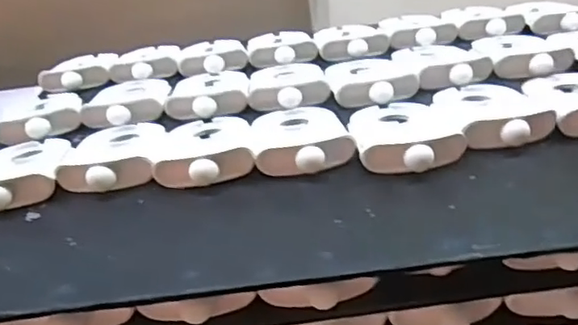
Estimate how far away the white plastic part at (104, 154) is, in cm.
38.3
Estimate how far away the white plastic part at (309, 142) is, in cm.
37.8
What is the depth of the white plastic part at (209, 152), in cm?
37.7
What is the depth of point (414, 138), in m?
0.359
